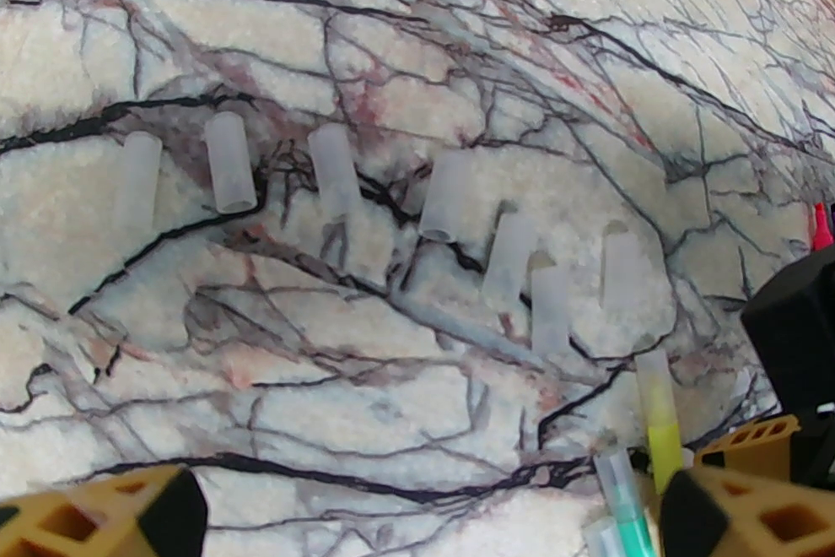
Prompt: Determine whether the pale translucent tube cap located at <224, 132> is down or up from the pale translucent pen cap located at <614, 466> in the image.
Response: up

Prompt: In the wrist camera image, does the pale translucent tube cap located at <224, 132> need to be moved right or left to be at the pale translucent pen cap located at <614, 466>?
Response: right

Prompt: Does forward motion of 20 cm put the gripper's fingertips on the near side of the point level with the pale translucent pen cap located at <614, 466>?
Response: no

